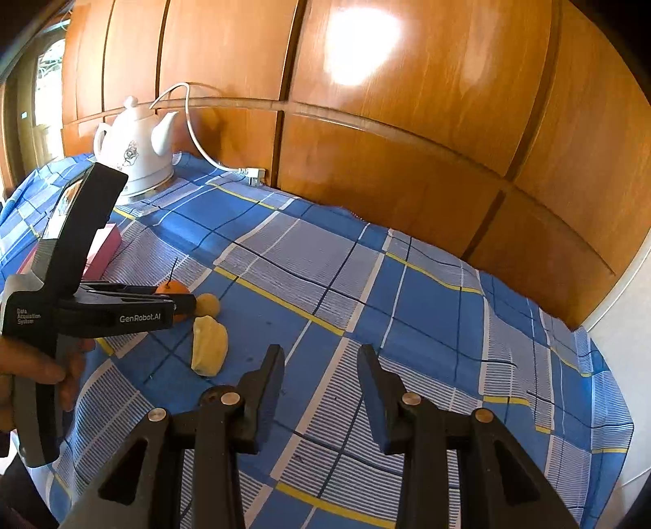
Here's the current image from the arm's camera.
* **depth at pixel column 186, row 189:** 38.8 centimetres.
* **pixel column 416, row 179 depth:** 35.0 centimetres.
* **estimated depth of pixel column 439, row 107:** 26.1 centimetres.
